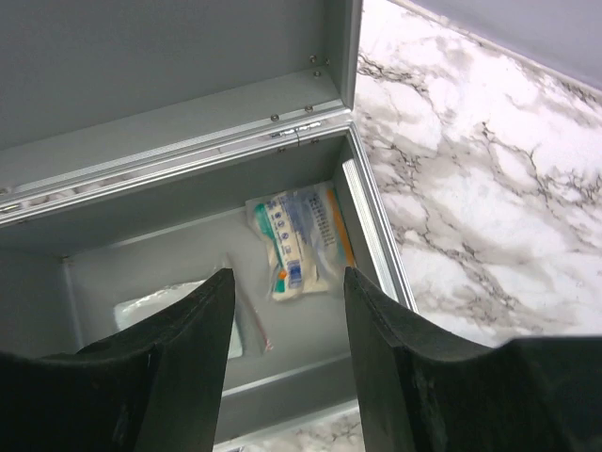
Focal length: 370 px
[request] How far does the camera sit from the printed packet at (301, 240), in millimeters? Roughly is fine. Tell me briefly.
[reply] The camera is 303 mm from the printed packet at (301, 240).
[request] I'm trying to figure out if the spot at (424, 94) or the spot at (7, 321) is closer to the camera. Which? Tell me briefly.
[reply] Going with the spot at (7, 321).
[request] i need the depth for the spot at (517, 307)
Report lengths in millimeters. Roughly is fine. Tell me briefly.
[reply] 323 mm.
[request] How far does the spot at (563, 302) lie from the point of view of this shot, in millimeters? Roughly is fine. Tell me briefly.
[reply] That's 325 mm.
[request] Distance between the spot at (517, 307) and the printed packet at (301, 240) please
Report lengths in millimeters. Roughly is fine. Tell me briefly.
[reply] About 201 mm apart.
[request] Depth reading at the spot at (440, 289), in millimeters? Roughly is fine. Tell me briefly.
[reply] It's about 324 mm away.
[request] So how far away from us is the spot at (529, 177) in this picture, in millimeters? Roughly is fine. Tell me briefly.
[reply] It's about 344 mm away.
